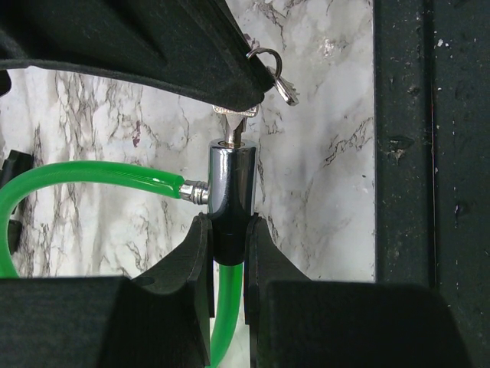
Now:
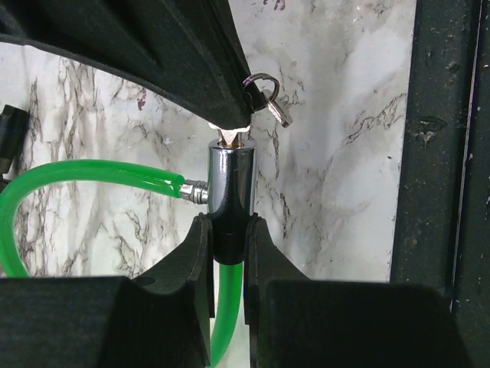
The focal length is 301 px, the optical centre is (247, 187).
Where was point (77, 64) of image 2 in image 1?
[77, 105]
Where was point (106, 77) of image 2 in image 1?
[103, 118]
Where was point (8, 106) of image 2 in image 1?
[14, 150]
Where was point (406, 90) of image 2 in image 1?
[372, 114]
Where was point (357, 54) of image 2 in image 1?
[327, 85]
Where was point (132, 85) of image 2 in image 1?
[127, 124]
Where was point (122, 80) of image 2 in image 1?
[118, 120]
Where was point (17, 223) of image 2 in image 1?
[24, 261]
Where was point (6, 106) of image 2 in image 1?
[12, 151]
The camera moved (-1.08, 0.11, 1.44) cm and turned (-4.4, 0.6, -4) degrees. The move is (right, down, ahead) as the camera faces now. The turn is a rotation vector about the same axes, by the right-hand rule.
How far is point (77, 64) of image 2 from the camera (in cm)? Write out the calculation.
Same point in image 1: (77, 105)
Lens distortion: small
Corrected for the turn = (77, 105) rotated by (4.4, -0.6, 4) degrees = (75, 67)
Shift in y = 67 - 64 = 3 px, too small to triangulate
Depth ≈ 30.4 cm
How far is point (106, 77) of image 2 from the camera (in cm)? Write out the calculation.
Same point in image 1: (103, 118)
Lens distortion: small
Corrected for the turn = (103, 118) rotated by (4.4, -0.6, 4) degrees = (102, 82)
Shift in y = 82 - 77 = 5 px, too small to triangulate
Depth ≈ 28.3 cm
